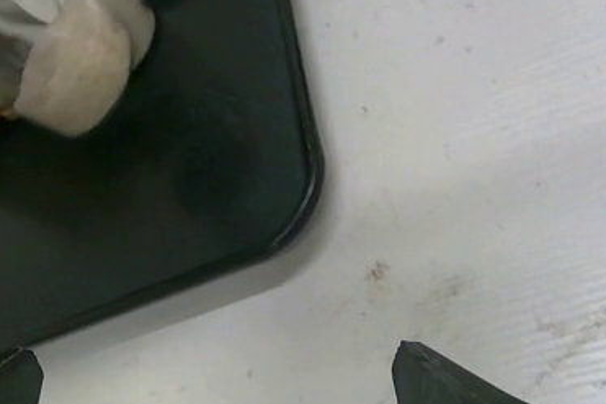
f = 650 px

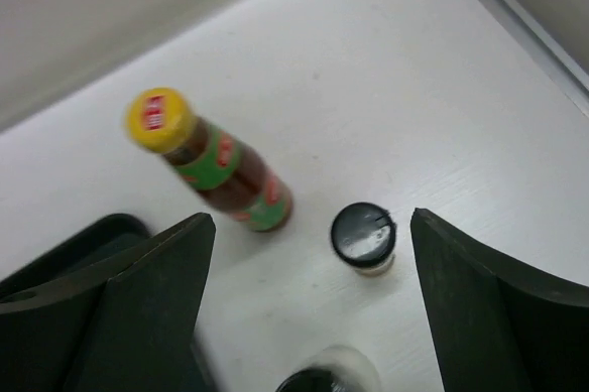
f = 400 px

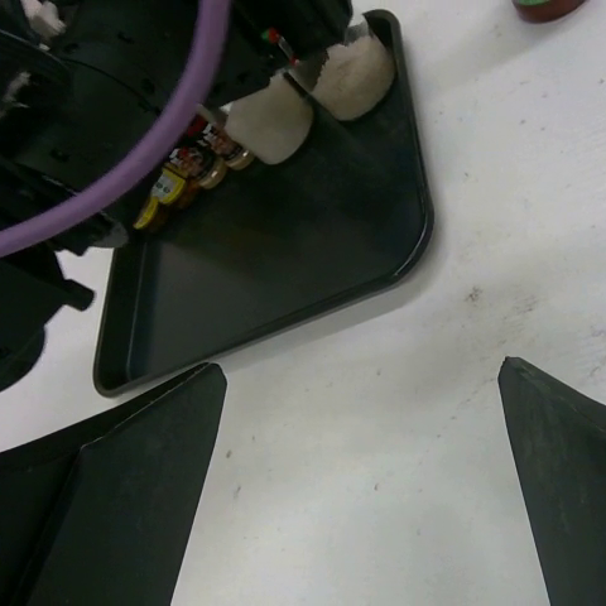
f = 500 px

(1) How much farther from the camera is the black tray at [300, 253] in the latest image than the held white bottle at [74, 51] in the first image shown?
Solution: 7.8 centimeters
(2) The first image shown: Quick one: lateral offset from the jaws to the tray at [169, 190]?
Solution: Left: 3.0 centimeters
